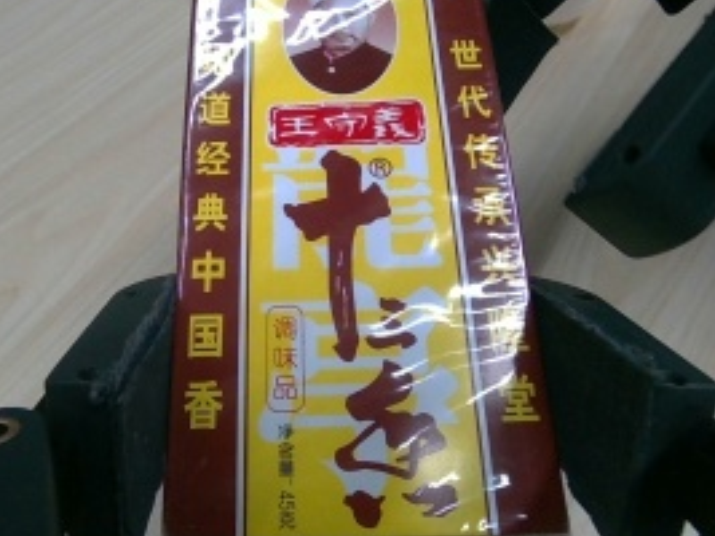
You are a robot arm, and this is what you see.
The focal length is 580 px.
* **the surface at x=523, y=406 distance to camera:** 8.0 cm
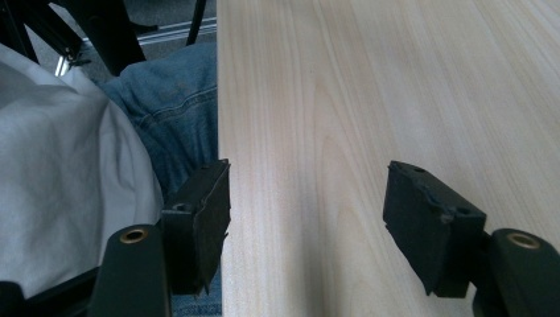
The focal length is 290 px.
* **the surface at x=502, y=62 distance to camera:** 18.2 cm
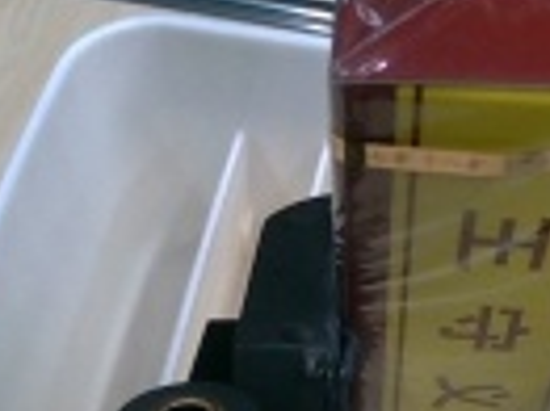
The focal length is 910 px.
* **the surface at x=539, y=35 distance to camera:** 6.1 cm
